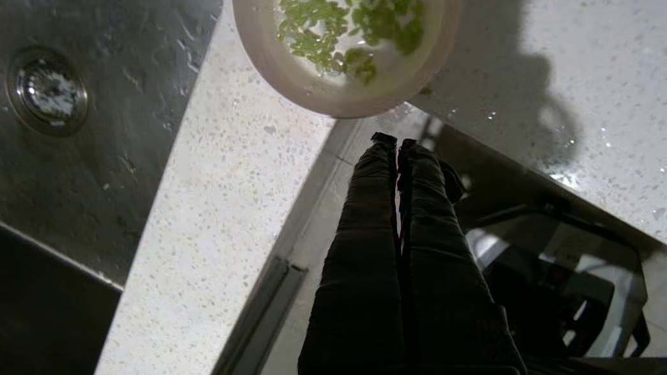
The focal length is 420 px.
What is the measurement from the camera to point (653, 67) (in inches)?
9.19

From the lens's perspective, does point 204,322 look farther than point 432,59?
Yes

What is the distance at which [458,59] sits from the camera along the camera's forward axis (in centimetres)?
25.4

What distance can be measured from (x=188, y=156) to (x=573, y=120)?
26.2cm

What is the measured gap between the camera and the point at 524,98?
0.253 m

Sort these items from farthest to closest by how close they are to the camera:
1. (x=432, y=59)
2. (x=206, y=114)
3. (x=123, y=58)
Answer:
(x=123, y=58), (x=206, y=114), (x=432, y=59)

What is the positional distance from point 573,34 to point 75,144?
0.598 m

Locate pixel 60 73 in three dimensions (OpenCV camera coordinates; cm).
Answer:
(-34.9, -14.6, 54.5)

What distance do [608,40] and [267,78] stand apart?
200mm

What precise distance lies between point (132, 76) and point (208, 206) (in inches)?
12.12

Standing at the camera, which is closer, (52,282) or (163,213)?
(163,213)

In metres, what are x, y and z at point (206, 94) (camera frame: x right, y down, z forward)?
(-0.087, -0.064, 0.289)

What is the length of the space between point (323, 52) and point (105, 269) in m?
0.544

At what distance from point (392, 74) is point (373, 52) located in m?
0.017

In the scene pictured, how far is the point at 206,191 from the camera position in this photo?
31.4cm

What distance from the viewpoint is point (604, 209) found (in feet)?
0.868

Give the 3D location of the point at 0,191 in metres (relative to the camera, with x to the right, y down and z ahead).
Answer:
(-0.478, 0.006, 0.615)

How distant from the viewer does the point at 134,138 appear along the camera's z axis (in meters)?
0.560

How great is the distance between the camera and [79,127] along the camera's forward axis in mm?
567

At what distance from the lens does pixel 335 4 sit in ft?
0.785

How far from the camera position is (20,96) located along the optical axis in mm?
564

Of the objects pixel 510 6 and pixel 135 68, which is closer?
pixel 510 6

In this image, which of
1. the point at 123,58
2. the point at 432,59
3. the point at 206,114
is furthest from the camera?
the point at 123,58
